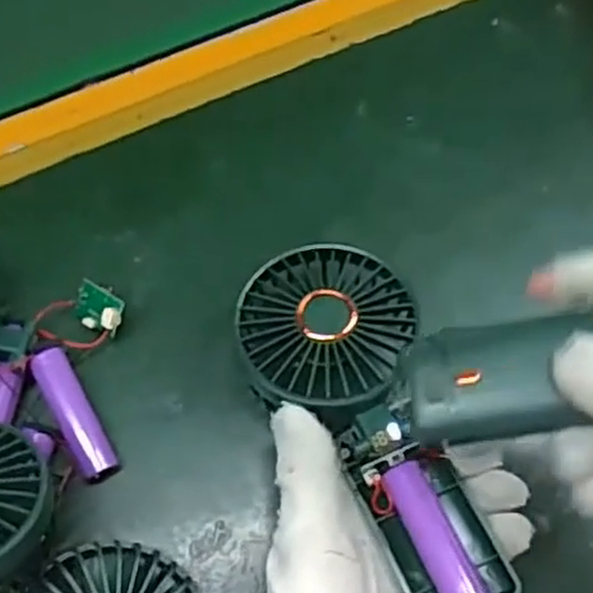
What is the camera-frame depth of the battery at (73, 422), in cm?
37.0
